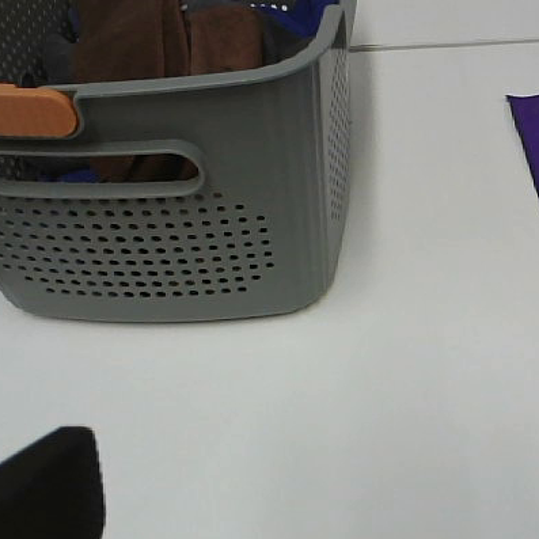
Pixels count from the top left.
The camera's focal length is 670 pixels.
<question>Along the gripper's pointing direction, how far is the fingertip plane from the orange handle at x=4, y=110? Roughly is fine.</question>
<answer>22 centimeters.</answer>
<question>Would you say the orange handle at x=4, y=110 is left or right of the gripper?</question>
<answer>Left.</answer>
